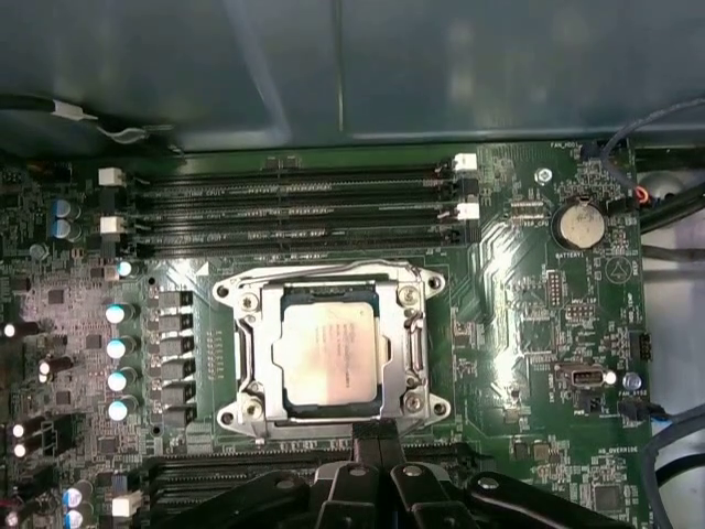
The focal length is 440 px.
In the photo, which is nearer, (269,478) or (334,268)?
(269,478)

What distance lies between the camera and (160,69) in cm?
13.0

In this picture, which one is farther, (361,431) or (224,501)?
(361,431)

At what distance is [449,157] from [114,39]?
0.13 meters

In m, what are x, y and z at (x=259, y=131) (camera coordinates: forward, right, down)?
(0.184, -0.038, -0.058)

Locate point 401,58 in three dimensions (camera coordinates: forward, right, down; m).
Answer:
(0.126, 0.015, -0.061)

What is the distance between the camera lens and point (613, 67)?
137mm

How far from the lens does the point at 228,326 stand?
0.635ft

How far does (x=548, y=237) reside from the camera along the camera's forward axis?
197mm

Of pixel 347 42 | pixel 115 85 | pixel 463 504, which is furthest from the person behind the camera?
pixel 115 85

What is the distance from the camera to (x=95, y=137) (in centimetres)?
17.7

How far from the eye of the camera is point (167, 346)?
186mm

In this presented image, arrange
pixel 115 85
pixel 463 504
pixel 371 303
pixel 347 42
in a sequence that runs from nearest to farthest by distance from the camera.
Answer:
1. pixel 463 504
2. pixel 347 42
3. pixel 115 85
4. pixel 371 303

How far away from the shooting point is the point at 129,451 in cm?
19.1

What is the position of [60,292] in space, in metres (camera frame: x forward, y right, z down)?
(0.192, -0.129, 0.010)

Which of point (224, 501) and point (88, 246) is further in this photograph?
point (88, 246)

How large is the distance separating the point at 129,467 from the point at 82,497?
2.0 cm

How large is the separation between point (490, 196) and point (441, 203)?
0.03 meters

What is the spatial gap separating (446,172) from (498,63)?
2.38 inches

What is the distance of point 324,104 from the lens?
0.512ft

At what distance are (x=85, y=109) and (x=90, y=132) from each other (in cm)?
1.7

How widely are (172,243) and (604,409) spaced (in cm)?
20.7

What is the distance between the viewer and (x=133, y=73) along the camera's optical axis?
131mm
